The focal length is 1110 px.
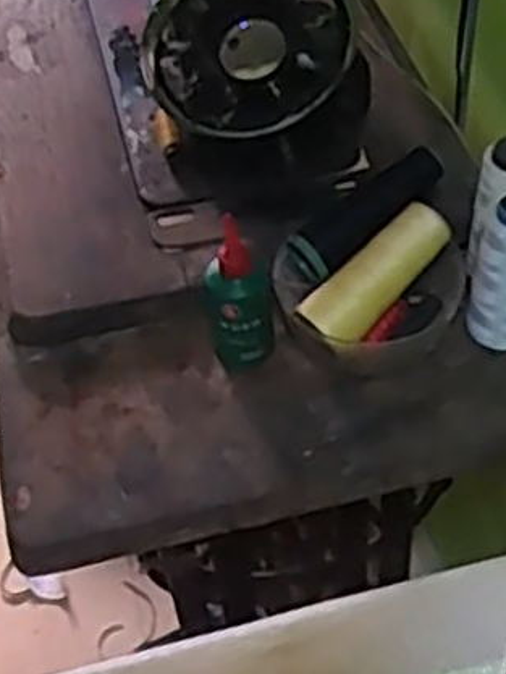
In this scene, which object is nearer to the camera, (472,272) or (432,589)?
(432,589)

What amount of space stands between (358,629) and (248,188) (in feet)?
1.21

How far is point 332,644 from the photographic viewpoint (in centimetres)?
59.8

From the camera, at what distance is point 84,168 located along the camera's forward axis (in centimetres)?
88.3

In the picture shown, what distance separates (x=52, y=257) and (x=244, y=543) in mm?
412

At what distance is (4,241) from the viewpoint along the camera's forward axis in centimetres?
83.6

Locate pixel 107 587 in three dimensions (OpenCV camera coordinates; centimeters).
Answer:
(-19.6, 33.6, 149.7)

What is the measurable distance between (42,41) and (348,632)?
25.51 inches

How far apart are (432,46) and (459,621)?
77.7 cm

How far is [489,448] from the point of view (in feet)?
2.33

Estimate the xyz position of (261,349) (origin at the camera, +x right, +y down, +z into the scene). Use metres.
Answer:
(0.005, 0.009, 0.749)

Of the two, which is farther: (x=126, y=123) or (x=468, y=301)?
(x=126, y=123)

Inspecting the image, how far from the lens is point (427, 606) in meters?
0.61

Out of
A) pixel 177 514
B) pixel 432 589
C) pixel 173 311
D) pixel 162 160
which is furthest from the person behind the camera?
pixel 162 160

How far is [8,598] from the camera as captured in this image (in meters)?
1.49

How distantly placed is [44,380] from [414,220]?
0.899 feet

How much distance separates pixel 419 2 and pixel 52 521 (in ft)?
2.41

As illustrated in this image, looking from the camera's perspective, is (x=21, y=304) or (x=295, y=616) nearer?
(x=295, y=616)

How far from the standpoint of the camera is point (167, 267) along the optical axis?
793 millimetres

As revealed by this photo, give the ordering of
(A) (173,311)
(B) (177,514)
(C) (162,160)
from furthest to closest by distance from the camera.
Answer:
(C) (162,160) → (A) (173,311) → (B) (177,514)

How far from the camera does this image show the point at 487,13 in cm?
85.1

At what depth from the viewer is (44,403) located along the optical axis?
2.450ft

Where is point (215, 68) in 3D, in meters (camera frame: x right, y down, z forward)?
(-0.024, -0.176, 0.719)
